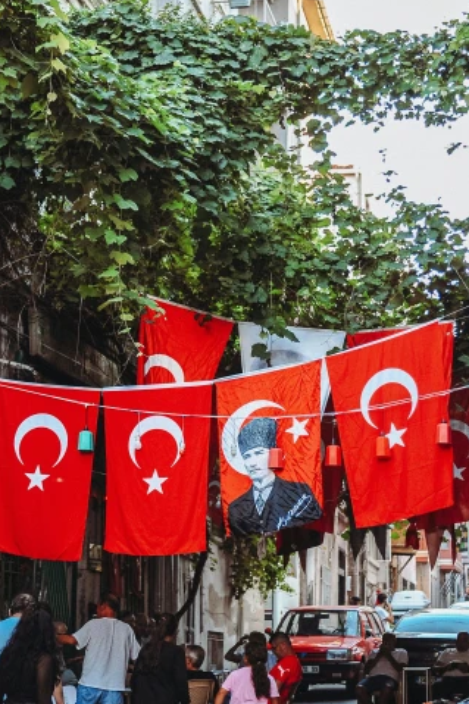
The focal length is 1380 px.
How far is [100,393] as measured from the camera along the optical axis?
15.8 metres

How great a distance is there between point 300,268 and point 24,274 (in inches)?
141

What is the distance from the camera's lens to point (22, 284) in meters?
18.1

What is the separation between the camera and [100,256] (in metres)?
16.1

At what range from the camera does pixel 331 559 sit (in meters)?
51.1

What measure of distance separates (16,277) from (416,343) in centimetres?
527

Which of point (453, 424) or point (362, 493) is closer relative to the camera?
point (362, 493)

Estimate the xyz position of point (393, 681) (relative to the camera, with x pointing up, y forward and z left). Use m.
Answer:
(-4.91, 20.55, -2.37)

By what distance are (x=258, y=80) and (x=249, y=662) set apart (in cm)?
821

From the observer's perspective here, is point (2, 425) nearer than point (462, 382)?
Yes

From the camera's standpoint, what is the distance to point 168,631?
1257 centimetres

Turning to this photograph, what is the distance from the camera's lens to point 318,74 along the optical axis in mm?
18103

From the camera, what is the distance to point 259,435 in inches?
614

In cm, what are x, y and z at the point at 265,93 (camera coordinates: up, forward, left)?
(335, 1800, -40)

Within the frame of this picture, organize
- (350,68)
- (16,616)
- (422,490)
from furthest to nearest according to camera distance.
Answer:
(350,68)
(422,490)
(16,616)

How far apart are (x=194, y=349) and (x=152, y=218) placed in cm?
182

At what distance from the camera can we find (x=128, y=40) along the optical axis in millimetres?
17942

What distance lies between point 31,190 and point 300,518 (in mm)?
4982

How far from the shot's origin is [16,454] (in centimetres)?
1538

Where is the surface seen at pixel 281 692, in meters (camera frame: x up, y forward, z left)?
(-3.82, 15.41, -0.53)

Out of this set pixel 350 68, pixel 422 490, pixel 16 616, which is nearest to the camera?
pixel 16 616

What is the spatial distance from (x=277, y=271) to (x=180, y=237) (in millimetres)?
1495

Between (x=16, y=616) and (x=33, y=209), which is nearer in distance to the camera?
(x=16, y=616)
